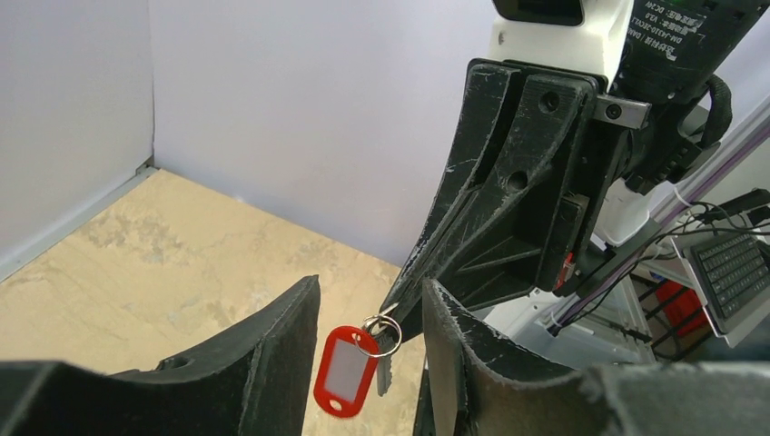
<question>Does moving the red tag at 346,371 leftward, as the camera sees it, eat into the gap between it and the black label at 664,24?</question>
<answer>No.</answer>
<question>Is it untrue that the black label at 664,24 is not right of the red tag at 346,371?</question>
<answer>Yes.</answer>
<question>If a level laser beam moves upward across the image from its bottom, which of the red tag at 346,371 or the black label at 664,24 does it cross first?</question>
<answer>The red tag.</answer>
<question>A curtain is lowered over the photo from its top edge. Which of the red tag at 346,371 or the black label at 664,24 gets covered first?</question>
<answer>The black label.</answer>
